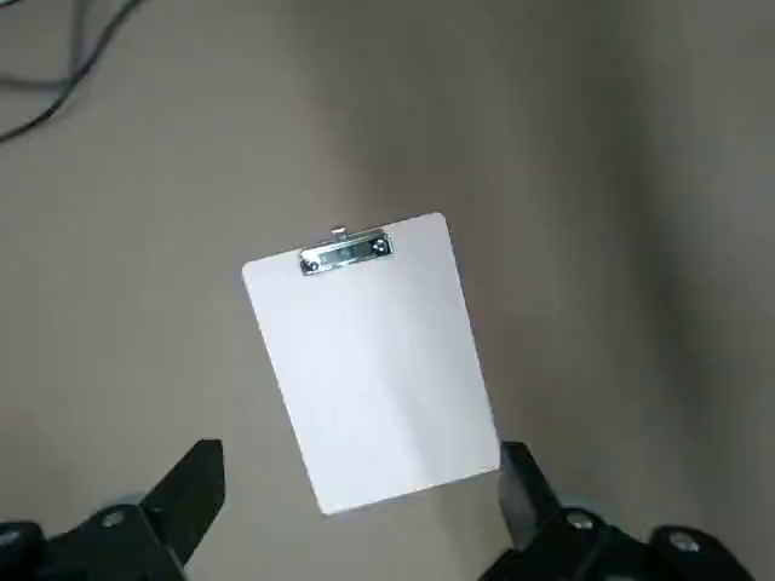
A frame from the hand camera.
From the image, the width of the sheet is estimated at 22.2 cm.
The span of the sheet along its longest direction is 31.3 cm.
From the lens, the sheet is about 52.6 cm away.
